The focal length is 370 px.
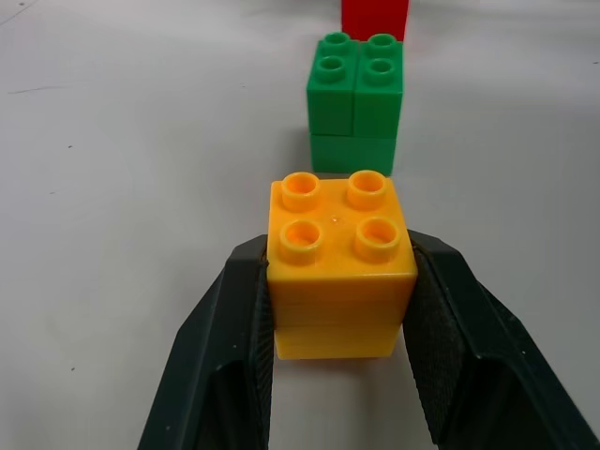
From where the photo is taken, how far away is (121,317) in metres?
0.115

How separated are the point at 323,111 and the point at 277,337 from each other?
75mm

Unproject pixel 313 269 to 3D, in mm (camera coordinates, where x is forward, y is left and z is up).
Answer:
(78, -3, -9)

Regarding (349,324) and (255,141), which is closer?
(349,324)

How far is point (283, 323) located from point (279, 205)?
29 mm

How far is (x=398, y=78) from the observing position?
0.121m

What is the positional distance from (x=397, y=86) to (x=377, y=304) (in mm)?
72

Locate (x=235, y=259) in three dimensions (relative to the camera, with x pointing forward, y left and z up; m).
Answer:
(0.079, 0.014, -0.007)

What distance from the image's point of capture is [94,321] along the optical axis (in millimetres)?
115

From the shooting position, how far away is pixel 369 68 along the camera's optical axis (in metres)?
0.121

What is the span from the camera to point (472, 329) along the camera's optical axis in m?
0.061

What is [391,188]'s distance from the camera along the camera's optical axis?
0.096 metres

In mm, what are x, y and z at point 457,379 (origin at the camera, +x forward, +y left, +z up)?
(61, -26, -26)

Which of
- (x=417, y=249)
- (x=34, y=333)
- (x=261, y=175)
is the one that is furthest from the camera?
(x=261, y=175)

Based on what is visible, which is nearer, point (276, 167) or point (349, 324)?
point (349, 324)

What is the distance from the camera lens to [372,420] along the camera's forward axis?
8.7cm

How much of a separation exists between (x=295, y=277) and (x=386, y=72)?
0.255ft

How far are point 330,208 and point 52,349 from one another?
3.74 inches

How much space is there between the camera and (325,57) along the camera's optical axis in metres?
0.127

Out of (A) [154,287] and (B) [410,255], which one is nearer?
(B) [410,255]

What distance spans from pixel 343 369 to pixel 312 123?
0.268 ft

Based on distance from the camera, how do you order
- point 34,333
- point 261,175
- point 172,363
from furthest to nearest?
point 261,175 → point 34,333 → point 172,363

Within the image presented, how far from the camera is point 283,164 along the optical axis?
0.154 metres
